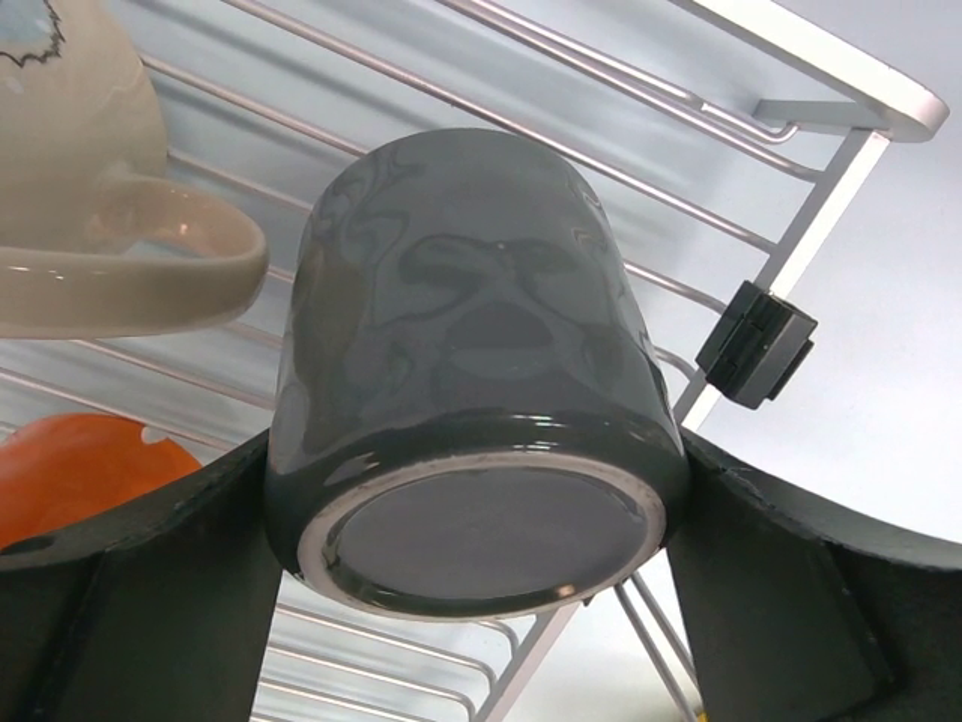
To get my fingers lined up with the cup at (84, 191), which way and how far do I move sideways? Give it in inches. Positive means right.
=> -3.8
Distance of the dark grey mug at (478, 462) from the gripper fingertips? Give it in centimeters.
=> 5.9
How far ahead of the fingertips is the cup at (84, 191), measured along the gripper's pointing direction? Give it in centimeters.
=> 4.2
